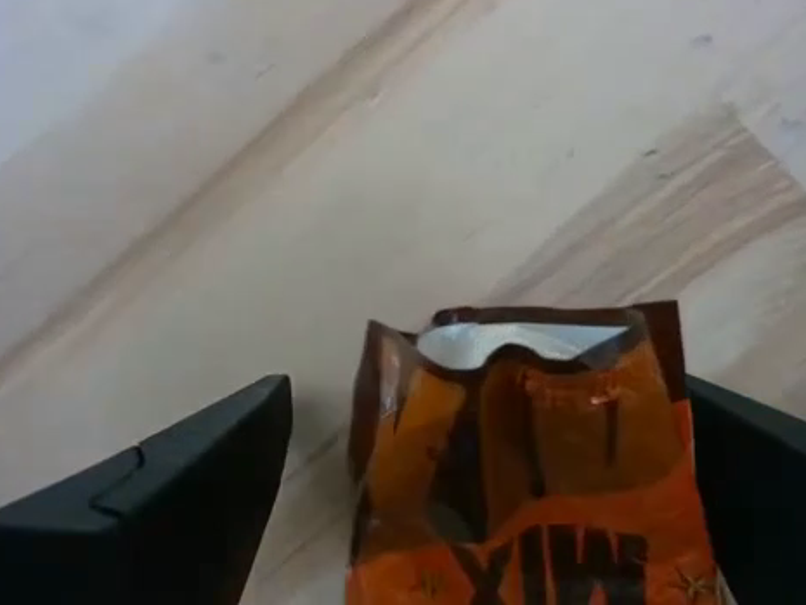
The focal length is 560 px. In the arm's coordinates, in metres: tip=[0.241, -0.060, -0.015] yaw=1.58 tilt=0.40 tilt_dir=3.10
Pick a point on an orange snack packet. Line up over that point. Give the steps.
Orange snack packet: pixel (534, 467)
Where the gripper would land: (478, 396)
Offset right in the picture ≈ 0.004 m
Offset up in the picture ≈ -0.006 m
Picture right, in the arm's axes = (cos(yaw), sin(yaw)) = (cos(1.58), sin(1.58)) = (-0.009, 1.000)
Picture up, in the arm's axes = (-sin(yaw), cos(yaw)) = (-1.000, -0.009)
Move = offset right * picture right + offset up * picture up = 0.004 * (-0.009, 1.000) + (-0.006) * (-1.000, -0.009) = (0.006, 0.004) m
New position = tip + move = (0.241, -0.060) + (0.006, 0.004) = (0.247, -0.056) m
Distance to move = sqrt(0.006^2 + 0.004^2) = 0.007 m
Lined up to begin with (within 0.02 m)? 0.007 < 0.02, so yes
